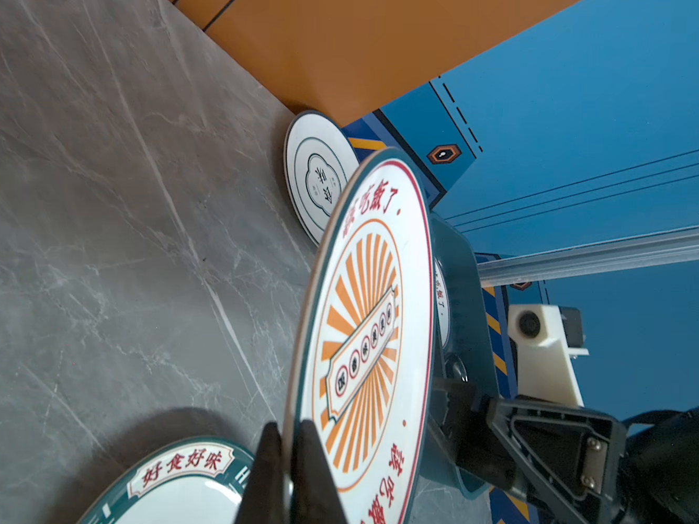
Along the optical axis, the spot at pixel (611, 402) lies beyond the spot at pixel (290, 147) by 37.4 centimeters.
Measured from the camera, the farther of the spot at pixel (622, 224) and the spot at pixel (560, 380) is the spot at pixel (622, 224).
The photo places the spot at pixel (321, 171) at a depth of 44.2 centimeters.
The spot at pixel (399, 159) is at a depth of 14.9 centimeters.
